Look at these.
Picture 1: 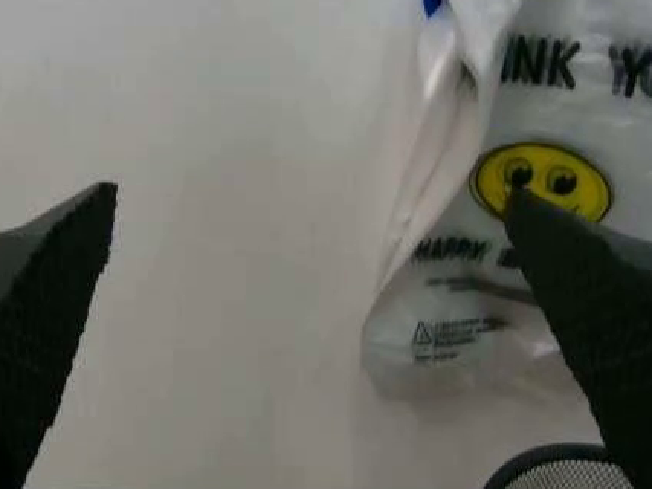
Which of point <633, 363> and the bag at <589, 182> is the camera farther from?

the bag at <589, 182>

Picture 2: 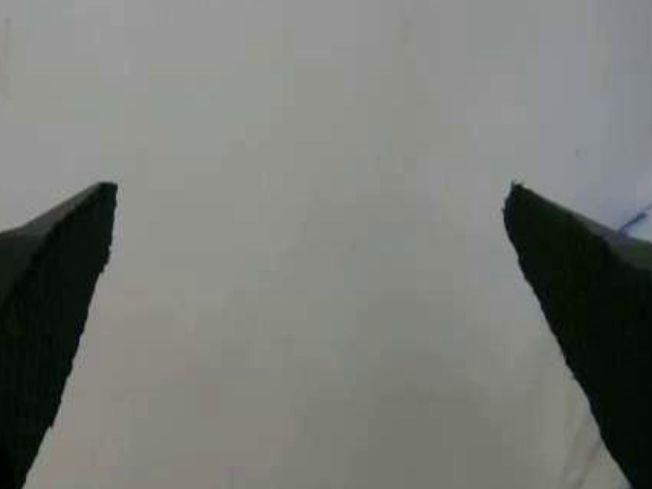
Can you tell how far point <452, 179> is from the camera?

It's roughly 49.6 cm from the lens.

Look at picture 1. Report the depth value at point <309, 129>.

Point <309, 129> sits about 46.0 cm away.

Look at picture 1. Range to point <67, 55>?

The depth is 41.1 cm.

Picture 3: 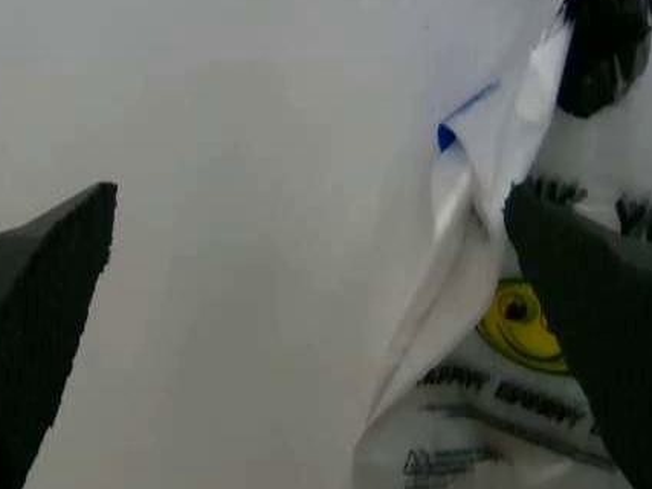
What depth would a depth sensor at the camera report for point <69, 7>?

41.7 cm from the camera.

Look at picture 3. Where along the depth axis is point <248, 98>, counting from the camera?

Roughly 44.9 cm.

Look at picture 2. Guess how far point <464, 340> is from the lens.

About 51.5 cm.

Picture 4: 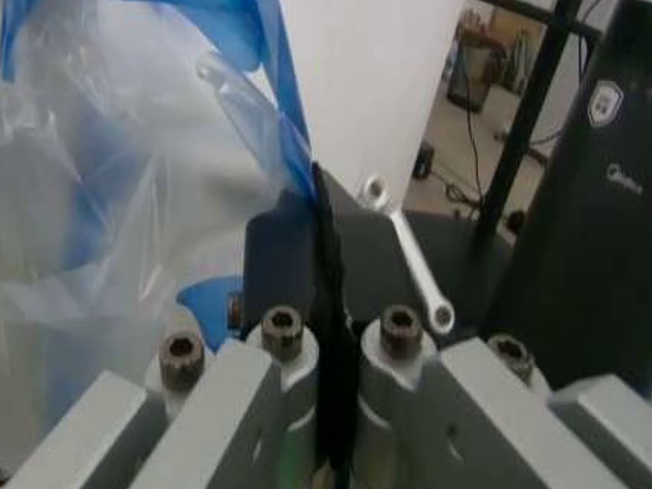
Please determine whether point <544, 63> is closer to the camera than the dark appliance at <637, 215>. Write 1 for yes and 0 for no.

0

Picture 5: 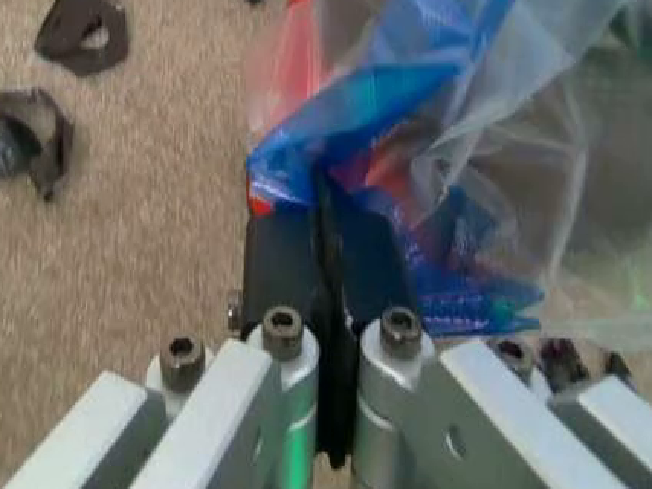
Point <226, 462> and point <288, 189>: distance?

7.7 cm

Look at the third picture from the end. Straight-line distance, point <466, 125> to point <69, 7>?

I get 35.6 cm.

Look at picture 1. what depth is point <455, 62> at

Around 37.8 cm.

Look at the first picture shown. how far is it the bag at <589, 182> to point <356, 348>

Somewhere around 24.5 cm.

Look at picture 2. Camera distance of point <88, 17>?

51.1 cm.

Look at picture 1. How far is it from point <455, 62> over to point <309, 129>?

I'd say 14.0 cm.

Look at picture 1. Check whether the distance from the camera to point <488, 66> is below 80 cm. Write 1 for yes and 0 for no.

1

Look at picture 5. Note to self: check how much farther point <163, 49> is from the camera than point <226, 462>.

29.9 cm farther.

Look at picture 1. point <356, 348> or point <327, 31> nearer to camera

Closer: point <327, 31>

